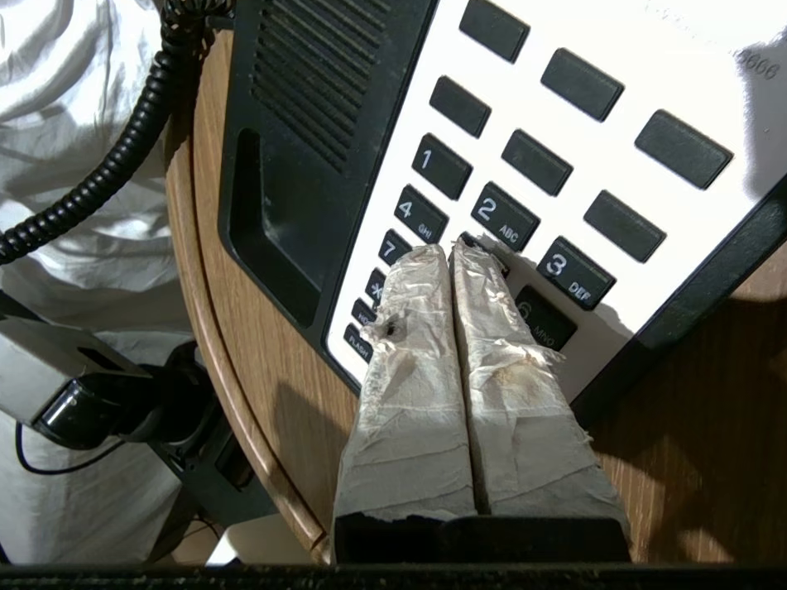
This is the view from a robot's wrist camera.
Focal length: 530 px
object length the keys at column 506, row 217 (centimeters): 1.5
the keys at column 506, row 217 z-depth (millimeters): 117
